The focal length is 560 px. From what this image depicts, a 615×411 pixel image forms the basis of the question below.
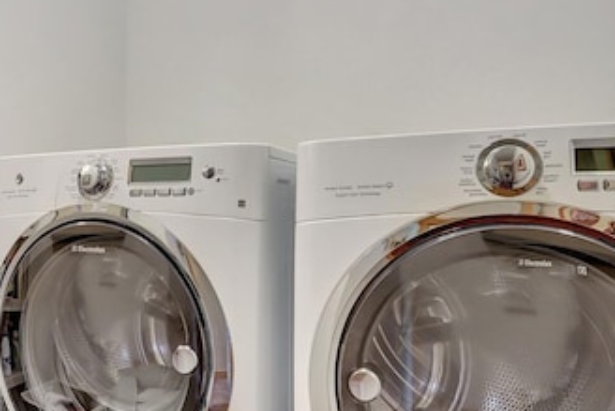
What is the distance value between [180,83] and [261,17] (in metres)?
0.37

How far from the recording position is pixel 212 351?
98 centimetres

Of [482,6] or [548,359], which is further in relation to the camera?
[482,6]

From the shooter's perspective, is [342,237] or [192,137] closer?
[342,237]

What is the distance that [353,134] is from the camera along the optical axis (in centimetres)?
182

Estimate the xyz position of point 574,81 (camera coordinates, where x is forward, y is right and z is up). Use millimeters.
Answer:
(1676, 702, 332)

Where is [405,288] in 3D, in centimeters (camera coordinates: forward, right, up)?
(94, 15, -13)

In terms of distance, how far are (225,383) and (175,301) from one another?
189 mm

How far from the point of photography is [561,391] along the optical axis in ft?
3.10

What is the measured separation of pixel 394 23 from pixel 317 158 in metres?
0.99

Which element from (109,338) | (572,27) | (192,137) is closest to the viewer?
(109,338)

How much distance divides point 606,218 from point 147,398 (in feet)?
2.84

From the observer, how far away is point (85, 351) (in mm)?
1151

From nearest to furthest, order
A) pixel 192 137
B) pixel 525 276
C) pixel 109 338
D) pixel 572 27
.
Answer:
1. pixel 525 276
2. pixel 109 338
3. pixel 572 27
4. pixel 192 137

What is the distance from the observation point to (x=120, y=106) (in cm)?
202

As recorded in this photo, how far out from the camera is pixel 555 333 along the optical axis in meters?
0.94

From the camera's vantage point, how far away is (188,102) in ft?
6.50

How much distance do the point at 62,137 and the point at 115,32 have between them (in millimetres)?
519

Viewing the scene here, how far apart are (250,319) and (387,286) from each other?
24cm

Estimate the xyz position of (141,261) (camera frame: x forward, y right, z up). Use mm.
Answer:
(1076, -335, -113)

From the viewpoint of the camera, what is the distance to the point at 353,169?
3.07 feet

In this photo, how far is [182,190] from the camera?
102 centimetres

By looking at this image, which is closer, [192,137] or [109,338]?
[109,338]
